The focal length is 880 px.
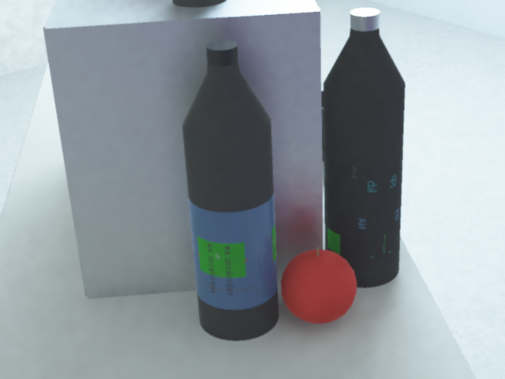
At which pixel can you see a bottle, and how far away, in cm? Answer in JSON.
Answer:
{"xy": [364, 153], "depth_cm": 93.5}

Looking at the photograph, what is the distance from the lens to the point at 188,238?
0.991 m

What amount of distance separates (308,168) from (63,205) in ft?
1.396

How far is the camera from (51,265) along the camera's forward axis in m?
1.088

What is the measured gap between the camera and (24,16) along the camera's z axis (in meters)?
4.472

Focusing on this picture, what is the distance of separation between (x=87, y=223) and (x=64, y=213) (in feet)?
0.816

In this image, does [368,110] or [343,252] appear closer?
[368,110]

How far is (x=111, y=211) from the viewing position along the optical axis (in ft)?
3.180

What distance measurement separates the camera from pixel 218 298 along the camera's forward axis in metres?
0.913

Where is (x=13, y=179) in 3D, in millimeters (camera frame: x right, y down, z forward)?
(-358, -15, 1315)

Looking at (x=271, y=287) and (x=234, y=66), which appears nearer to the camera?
(x=234, y=66)

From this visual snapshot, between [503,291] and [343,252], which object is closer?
[343,252]

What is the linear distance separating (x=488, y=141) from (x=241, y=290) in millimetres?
2772

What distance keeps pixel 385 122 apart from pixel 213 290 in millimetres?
251

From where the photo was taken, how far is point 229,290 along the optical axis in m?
0.905

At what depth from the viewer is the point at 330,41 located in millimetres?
4754

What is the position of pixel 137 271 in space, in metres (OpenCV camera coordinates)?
(-0.131, 0.093, 1.006)

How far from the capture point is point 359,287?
1012 millimetres
